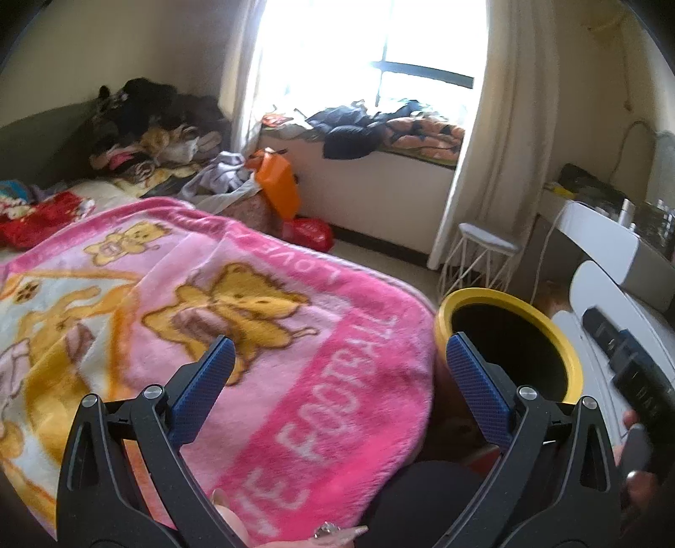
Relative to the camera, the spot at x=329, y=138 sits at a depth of 1.467 metres.
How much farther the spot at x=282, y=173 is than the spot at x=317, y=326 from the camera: 1.125 metres.
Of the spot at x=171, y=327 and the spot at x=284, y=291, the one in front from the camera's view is the spot at x=171, y=327.
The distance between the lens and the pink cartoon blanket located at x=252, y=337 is 0.281 metres.
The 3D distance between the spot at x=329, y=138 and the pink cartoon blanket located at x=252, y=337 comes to 1.482 metres.
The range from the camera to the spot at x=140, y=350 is 0.210 metres.
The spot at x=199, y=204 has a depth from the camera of 1.264 metres.
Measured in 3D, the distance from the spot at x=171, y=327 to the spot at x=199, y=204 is 1.227 metres.
